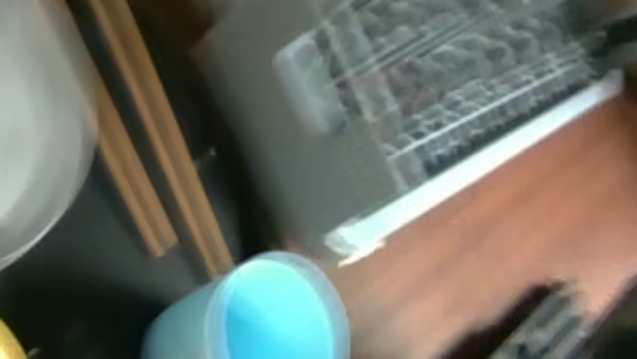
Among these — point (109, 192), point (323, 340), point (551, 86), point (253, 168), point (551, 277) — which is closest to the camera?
point (323, 340)

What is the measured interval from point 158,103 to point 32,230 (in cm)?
12.1

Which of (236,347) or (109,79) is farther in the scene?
(109,79)

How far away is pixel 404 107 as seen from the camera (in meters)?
0.558

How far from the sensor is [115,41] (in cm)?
40.9

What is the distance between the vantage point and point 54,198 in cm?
34.4

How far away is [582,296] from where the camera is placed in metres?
0.696

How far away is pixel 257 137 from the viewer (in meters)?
0.460

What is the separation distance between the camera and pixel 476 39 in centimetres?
65.3

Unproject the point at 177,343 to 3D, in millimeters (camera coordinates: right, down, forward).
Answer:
(-70, 81, 334)

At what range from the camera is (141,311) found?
0.371 metres

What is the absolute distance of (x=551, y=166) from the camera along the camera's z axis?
28.54 inches

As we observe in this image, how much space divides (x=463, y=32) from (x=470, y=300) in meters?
0.238

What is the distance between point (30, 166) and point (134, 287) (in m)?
0.088

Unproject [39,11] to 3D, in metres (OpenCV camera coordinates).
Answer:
(-0.156, -0.094, 0.369)

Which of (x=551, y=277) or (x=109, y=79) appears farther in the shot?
(x=551, y=277)

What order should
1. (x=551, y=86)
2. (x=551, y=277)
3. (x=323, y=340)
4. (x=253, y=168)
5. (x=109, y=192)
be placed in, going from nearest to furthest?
1. (x=323, y=340)
2. (x=109, y=192)
3. (x=253, y=168)
4. (x=551, y=277)
5. (x=551, y=86)

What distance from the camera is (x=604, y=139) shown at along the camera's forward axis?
2.690 feet

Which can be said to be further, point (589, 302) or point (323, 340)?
point (589, 302)

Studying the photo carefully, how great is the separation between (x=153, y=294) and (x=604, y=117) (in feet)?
2.067

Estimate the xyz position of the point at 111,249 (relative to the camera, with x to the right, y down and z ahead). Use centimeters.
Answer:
(-11.5, 3.9, 36.9)

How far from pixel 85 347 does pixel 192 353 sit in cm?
6.6

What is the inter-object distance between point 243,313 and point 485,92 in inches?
14.32
